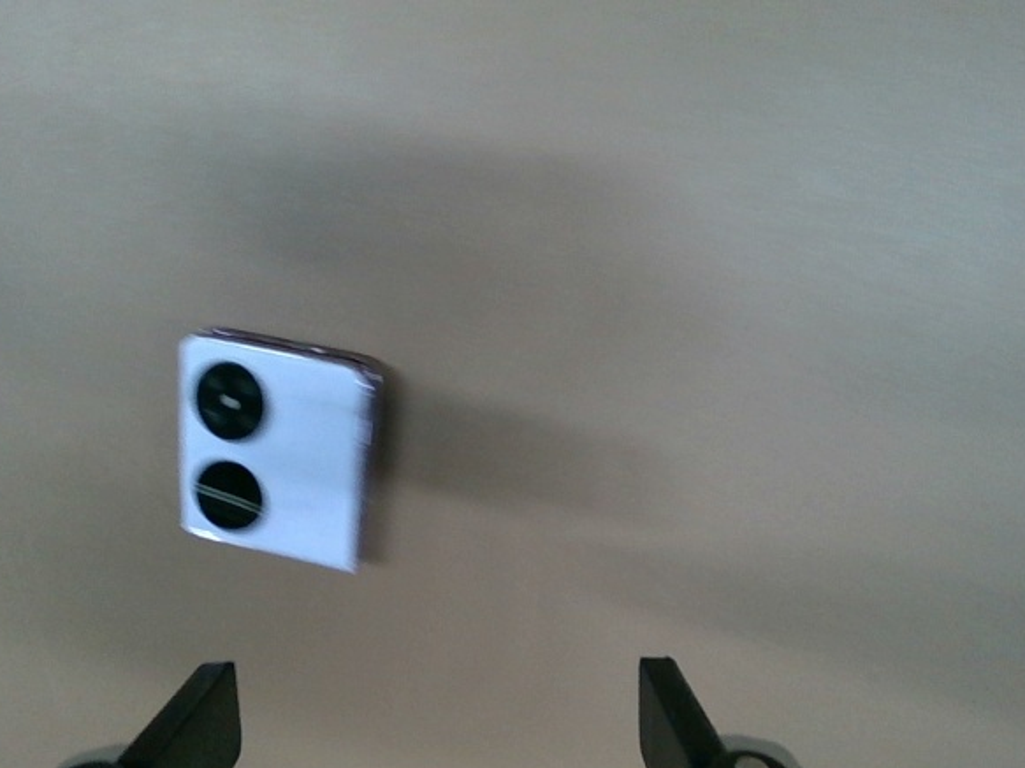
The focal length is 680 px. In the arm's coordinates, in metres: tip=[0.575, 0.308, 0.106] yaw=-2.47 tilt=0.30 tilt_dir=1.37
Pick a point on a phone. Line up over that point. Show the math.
Phone: at (278, 454)
Spot straight below the gripper: (517, 495)
Offset right in the picture ≈ -0.087 m
Offset up in the picture ≈ 0.019 m
Picture right, in the arm's axes = (cos(yaw), sin(yaw)) = (cos(-2.47), sin(-2.47)) = (-0.783, -0.622)
Picture up, in the arm's axes = (-sin(yaw), cos(yaw)) = (0.622, -0.783)
Move = offset right × picture right + offset up × picture up = -0.087 × (-0.783, -0.622) + 0.019 × (0.622, -0.783) = (0.080, 0.039) m
New position = tip + move = (0.575, 0.308) + (0.080, 0.039) = (0.655, 0.347) m
Length of the move = √(0.080² + 0.039²) = 0.089 m
Lined up before the move (within 0.02 m)? 0.089 ≥ 0.02, so no
